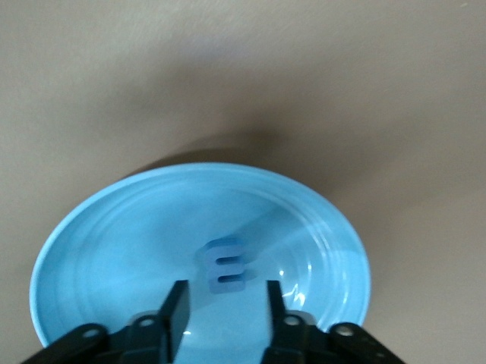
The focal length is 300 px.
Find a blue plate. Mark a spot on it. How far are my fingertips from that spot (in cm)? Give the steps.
Where the fingertips would meet: pixel (226, 296), depth ≈ 16.4 cm
Blue plate: pixel (110, 262), depth ≈ 17.7 cm
Forward = object depth - fingertip depth = 17.7 - 16.4 = 1.3 cm
Right of the fingertips ≈ -7.1 cm
Down from the fingertips ≈ -1.6 cm
Distance = √(forward² + right² + down²) = √(1.3² + (-7.1)² + (-1.6)²) = 7.4 cm
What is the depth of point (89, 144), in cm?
15.2
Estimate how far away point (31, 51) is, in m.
0.13
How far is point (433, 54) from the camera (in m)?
0.15
